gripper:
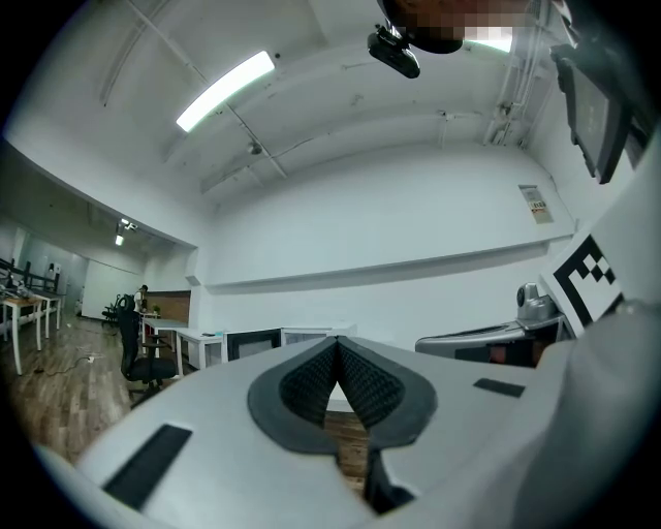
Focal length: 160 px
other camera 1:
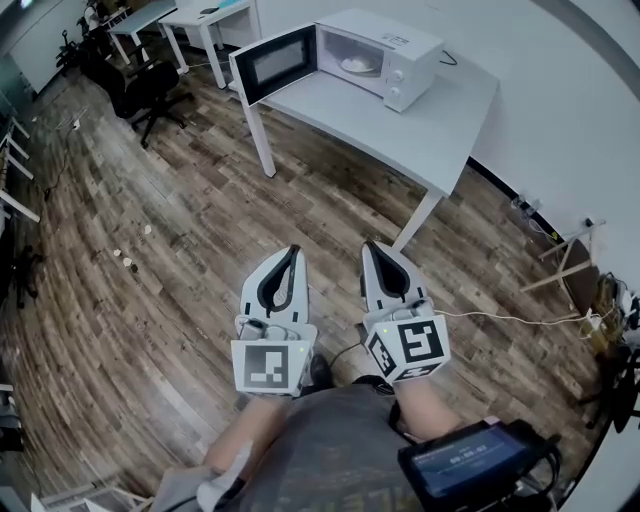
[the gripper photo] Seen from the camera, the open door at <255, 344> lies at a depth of 0.69 m.
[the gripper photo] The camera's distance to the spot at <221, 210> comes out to 2.47 m.
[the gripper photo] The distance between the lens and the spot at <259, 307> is 1.83 m.
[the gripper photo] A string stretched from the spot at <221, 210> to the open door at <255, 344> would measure 2.82 m.
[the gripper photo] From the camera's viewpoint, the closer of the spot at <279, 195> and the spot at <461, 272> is the spot at <461, 272>.
